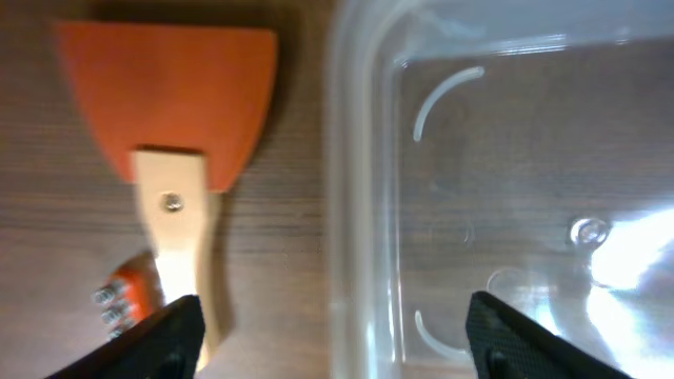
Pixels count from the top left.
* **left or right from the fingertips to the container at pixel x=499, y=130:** right
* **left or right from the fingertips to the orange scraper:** left
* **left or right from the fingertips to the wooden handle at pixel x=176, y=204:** left
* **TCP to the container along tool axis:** 7.3 centimeters
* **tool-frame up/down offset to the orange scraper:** up by 4.9 centimeters
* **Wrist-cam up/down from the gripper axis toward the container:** up
